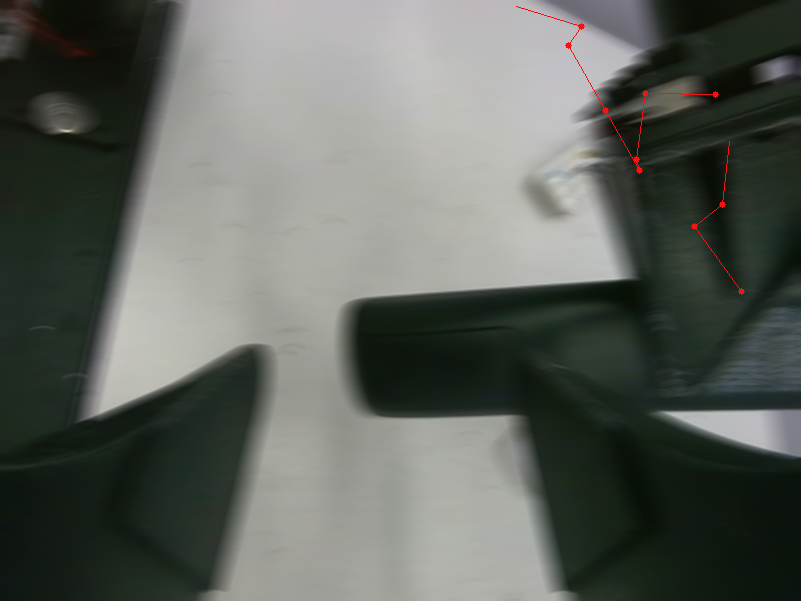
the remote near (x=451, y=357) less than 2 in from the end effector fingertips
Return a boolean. true
